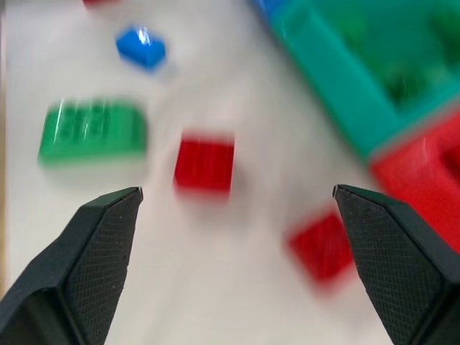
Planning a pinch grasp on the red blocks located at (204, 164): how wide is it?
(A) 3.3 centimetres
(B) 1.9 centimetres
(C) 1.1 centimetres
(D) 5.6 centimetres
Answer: A
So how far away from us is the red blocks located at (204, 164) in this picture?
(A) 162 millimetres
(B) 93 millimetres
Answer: A
